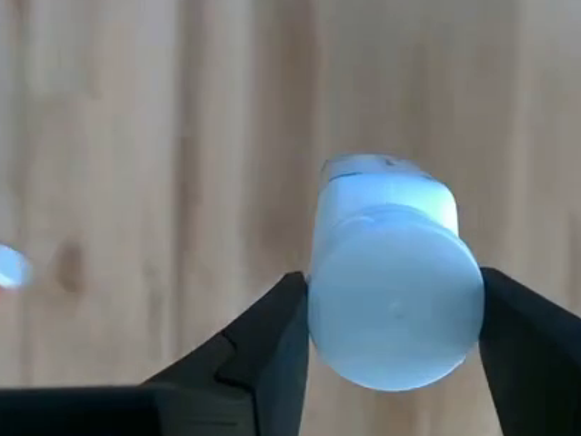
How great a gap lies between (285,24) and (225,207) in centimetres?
12.2

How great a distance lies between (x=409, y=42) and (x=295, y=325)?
25.6 cm

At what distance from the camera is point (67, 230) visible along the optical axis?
31.1 cm

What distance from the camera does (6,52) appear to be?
0.30 metres

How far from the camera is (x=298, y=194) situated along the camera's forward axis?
0.30 m

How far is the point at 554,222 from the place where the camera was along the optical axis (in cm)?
29.7

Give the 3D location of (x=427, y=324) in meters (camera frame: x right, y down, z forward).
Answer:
(0.029, 0.022, 0.095)

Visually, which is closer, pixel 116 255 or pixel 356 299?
pixel 356 299

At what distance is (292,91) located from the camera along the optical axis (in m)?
0.30

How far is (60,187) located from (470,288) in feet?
0.93

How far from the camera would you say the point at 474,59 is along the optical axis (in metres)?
0.29

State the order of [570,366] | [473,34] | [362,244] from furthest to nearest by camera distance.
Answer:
[473,34] → [362,244] → [570,366]

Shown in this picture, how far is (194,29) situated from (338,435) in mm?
284

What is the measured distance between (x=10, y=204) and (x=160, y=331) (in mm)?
122

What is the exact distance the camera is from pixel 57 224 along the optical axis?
0.31m

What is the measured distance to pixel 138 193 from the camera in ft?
1.01

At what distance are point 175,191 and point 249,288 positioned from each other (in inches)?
3.08

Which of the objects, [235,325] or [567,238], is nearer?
[235,325]

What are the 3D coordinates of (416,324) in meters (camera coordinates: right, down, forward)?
(0.027, 0.022, 0.095)

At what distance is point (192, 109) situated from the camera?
30.1cm

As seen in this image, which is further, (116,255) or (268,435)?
(116,255)

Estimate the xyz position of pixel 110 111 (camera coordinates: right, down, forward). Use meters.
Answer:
(-0.111, -0.067, 0.304)

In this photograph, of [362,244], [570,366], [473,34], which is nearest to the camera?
[570,366]
